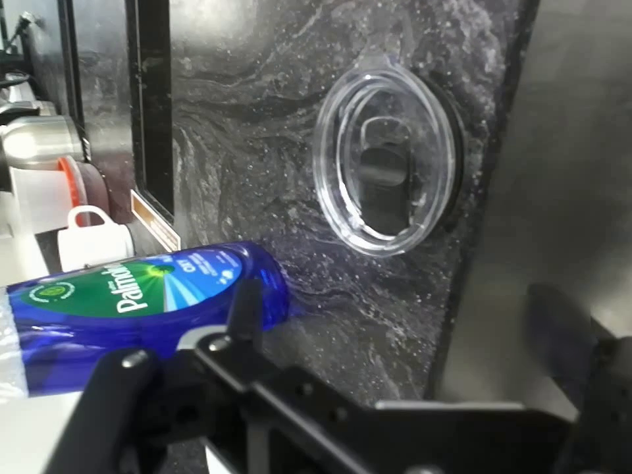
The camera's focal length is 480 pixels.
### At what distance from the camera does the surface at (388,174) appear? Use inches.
The depth is 9.4 in.

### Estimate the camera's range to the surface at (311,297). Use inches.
About 12.5 in.

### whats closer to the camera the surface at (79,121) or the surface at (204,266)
The nearer one is the surface at (204,266).

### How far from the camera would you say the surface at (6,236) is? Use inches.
Roughly 34.8 in.

